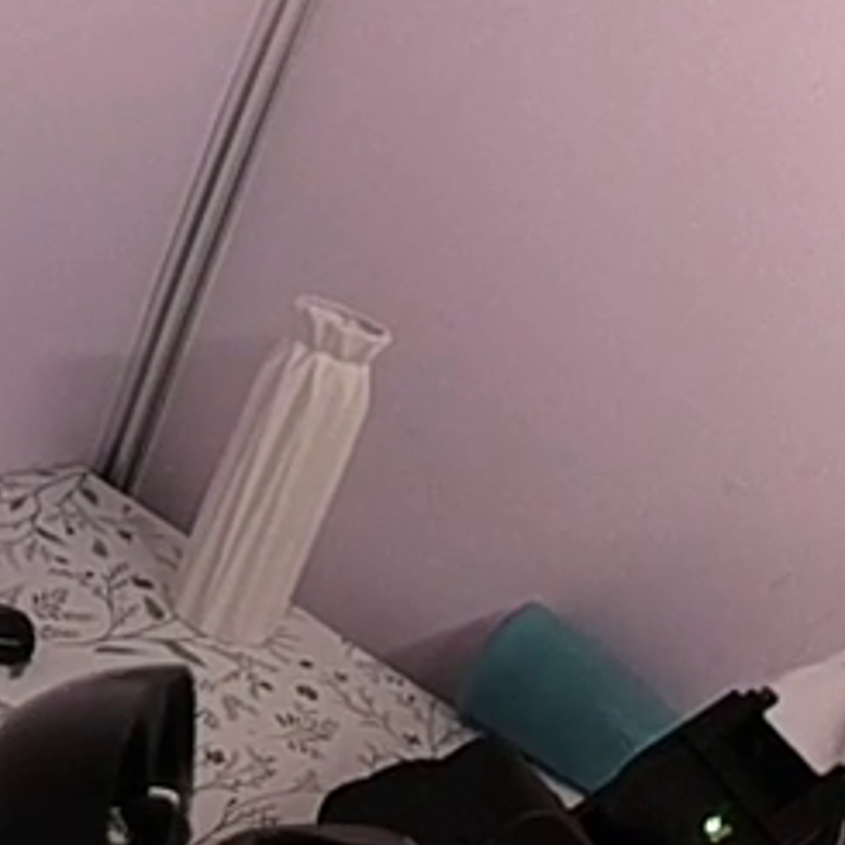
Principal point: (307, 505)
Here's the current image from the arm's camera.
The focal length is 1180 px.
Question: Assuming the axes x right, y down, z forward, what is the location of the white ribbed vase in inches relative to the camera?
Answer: (-0.8, -0.5, 30.8)

